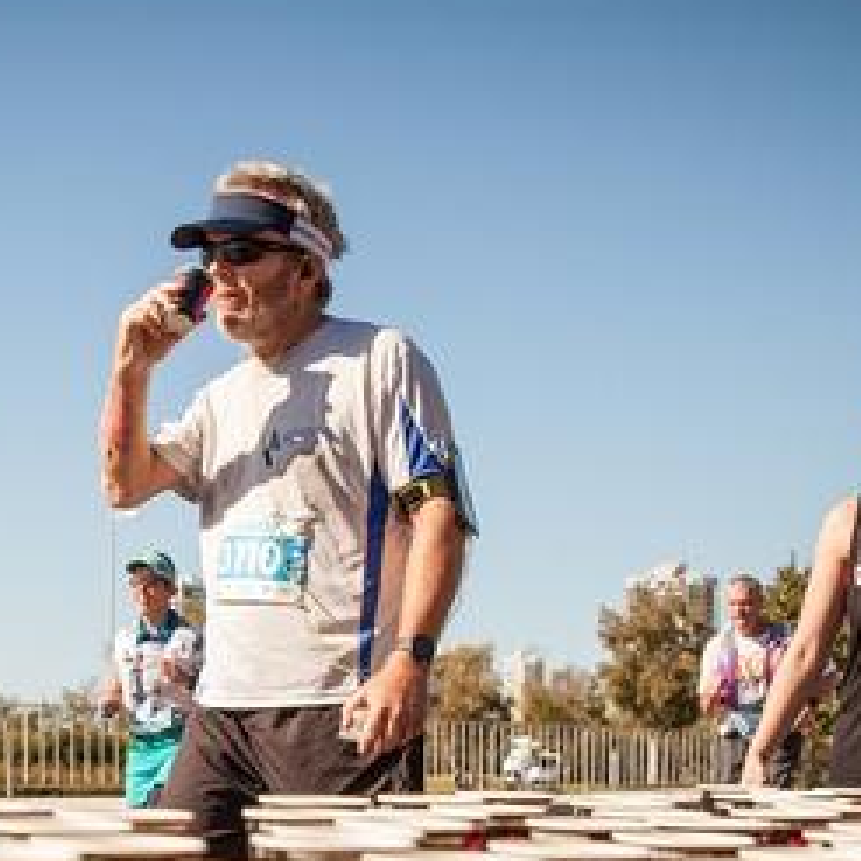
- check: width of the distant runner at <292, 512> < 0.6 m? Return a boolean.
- true
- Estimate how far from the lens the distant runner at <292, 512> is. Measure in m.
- 3.90 m
